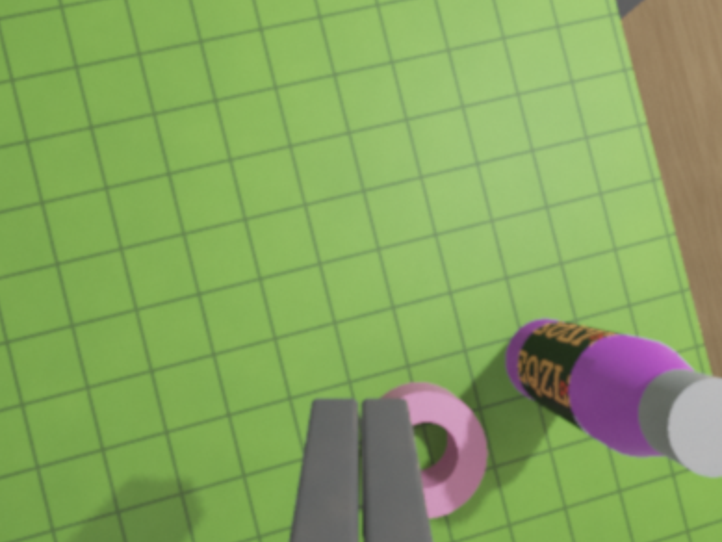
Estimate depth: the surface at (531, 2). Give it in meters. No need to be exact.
0.24 m

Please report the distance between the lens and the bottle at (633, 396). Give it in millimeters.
154 mm

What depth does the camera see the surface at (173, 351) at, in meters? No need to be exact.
0.23 m

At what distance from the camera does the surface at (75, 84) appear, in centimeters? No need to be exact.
22 cm

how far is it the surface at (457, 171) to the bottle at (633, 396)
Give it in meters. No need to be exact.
0.13 m

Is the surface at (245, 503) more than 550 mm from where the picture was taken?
no

